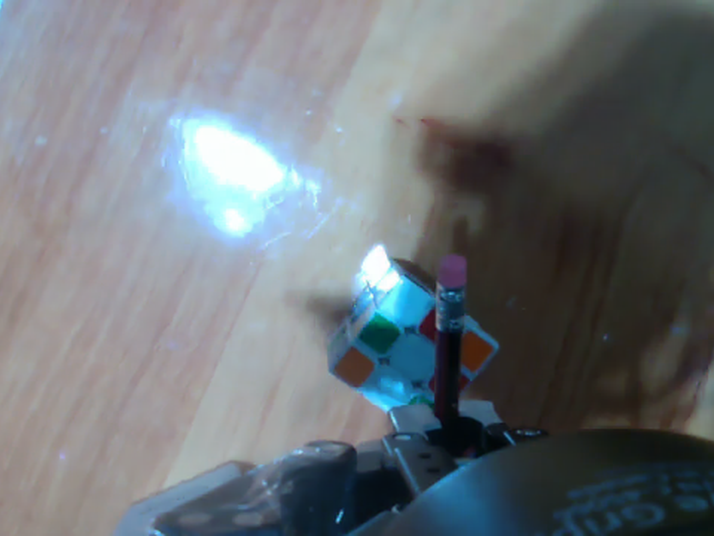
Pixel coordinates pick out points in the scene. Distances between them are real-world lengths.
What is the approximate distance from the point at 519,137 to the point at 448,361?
0.206 m

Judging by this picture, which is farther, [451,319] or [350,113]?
[350,113]

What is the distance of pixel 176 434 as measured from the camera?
355 mm

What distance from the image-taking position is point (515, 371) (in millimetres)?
360

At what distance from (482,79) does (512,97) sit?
0.057 feet

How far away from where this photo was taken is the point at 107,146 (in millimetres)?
330

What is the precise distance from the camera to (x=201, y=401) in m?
0.354

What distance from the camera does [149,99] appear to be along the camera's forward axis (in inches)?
12.90

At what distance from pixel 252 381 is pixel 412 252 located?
10.9 centimetres

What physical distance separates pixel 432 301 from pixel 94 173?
17.9 cm

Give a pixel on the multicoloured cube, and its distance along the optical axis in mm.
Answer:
(393, 346), 298 mm

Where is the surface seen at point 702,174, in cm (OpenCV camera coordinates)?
(17.4, -4.7, 34.9)

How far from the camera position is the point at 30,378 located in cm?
34.7

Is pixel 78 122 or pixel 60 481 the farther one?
pixel 60 481

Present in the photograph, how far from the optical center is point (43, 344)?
13.55 inches

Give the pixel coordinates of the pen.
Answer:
[448,358]

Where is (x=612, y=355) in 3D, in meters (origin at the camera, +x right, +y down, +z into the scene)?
(0.134, 0.046, 0.362)

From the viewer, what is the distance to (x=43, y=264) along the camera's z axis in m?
0.338

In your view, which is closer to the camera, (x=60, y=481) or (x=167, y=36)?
(x=167, y=36)
